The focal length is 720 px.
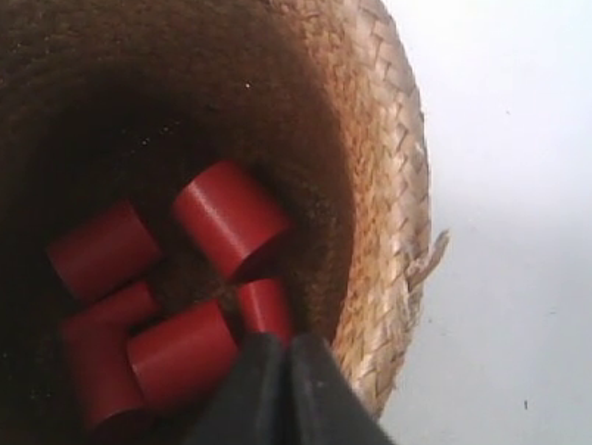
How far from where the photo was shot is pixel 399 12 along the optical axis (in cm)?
48.3

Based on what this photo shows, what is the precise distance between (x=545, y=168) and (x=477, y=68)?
78mm

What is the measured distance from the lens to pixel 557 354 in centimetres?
40.8

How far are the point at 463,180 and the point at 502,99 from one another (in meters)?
0.061

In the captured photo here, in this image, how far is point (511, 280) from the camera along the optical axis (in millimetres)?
420

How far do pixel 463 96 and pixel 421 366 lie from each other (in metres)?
0.171

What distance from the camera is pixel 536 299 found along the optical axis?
41.7cm

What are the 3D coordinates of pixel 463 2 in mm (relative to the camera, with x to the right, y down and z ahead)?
(109, -144, 481)

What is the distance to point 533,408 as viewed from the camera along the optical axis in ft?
1.311

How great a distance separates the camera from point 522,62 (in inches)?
18.32

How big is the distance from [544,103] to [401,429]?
0.217m

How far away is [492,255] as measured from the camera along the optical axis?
0.425m

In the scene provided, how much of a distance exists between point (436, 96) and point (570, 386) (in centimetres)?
18.9

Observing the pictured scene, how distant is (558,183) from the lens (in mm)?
438

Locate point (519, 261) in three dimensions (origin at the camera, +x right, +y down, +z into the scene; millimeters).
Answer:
(128, 23, 424)

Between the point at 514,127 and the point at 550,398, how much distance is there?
162 millimetres

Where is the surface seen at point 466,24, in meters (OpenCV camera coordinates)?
(0.110, -0.129, 0.477)

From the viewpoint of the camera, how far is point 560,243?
1.398ft
